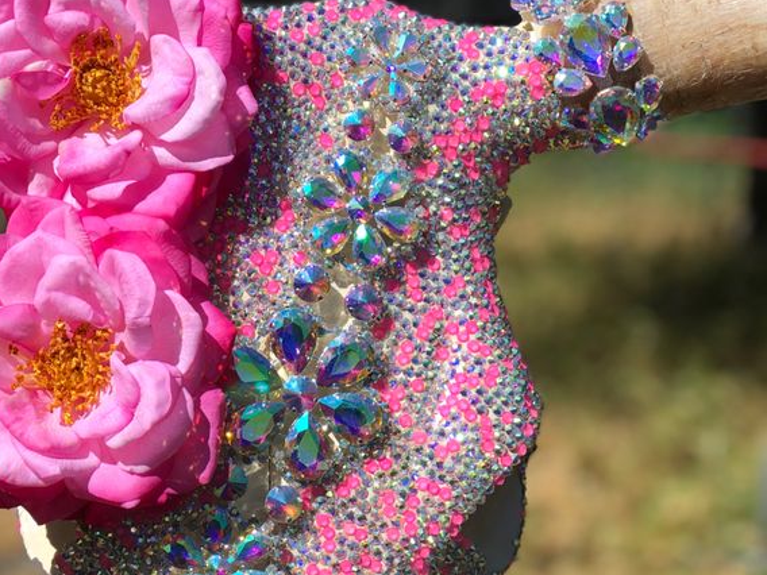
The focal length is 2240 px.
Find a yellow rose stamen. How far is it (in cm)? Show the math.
Position in the image: (97, 83)
Edge pixels: (68, 128), (116, 39)
Apparent size = sqrt((116 - 68)^2 + (128 - 39)^2) = 101 px
True size: about 4.0 cm
Distance from the camera = focal length * true size / apparent size = 2240 * 4.0 / 101 = 88.7 cm
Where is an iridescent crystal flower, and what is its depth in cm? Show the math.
Position in the image: (305, 393)
Edge pixels: (303, 309), (309, 478)
Apparent size = sqrt((309 - 303)^2 + (478 - 309)^2) = 169 px
True size: about 6.8 cm
Distance from the camera = focal length * true size / apparent size = 2240 * 6.8 / 169 = 90.1 cm
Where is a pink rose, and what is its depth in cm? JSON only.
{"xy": [72, 365], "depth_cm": 89.3}
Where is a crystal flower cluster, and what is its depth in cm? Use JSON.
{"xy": [308, 358], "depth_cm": 90.6}
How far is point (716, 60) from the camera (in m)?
0.906
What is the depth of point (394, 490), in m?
0.915
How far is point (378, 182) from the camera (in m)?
0.899
